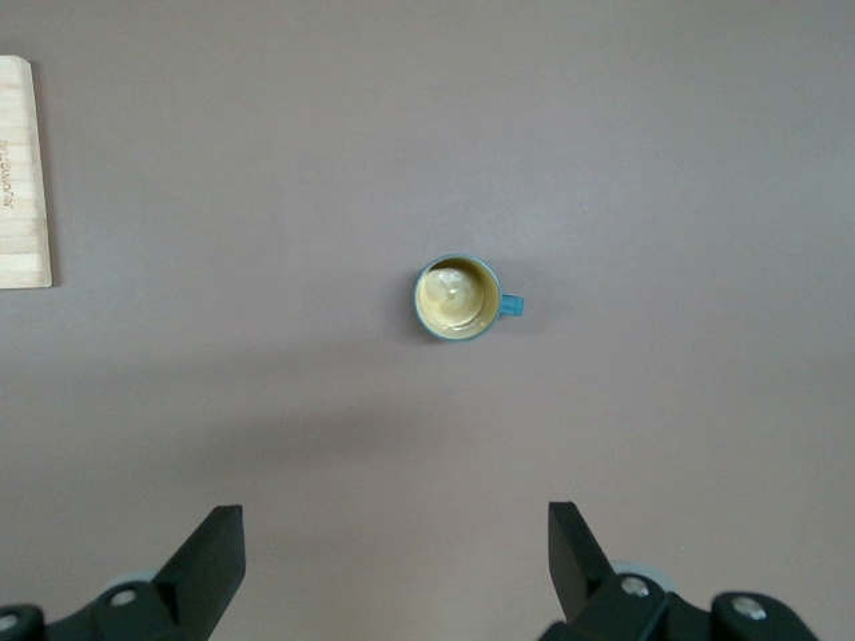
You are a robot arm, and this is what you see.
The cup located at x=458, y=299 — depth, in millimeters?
Around 573 millimeters.
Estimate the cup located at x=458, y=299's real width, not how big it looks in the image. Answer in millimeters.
roughly 92 millimeters
